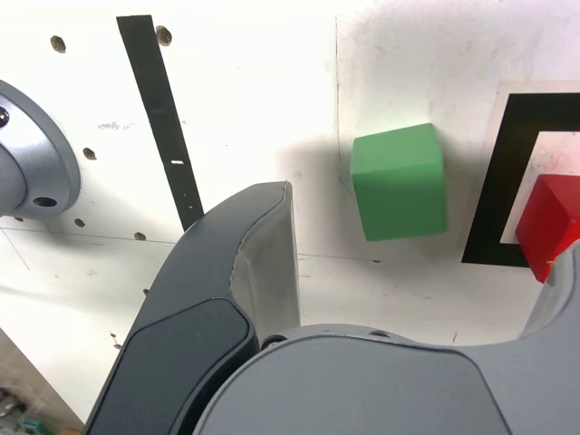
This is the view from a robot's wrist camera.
Prompt: How long is the green cube near x=399, y=181, as best you can tell?
A: 0.009 metres
B: 0.030 metres
C: 0.016 metres
D: 0.055 metres
Response: D

Prompt: Let's figure out how wide the green cube near x=399, y=181 is.
A: 0.019 metres
B: 0.039 metres
C: 0.013 metres
D: 0.027 metres
Response: B

Prompt: If I'm looking through this camera, how far away is the green cube near x=399, y=181?
A: 0.156 metres
B: 0.103 metres
C: 0.067 metres
Response: A

Prompt: How far off is the strip from whoever took this picture?
A: 0.210 metres
B: 0.356 metres
Response: A

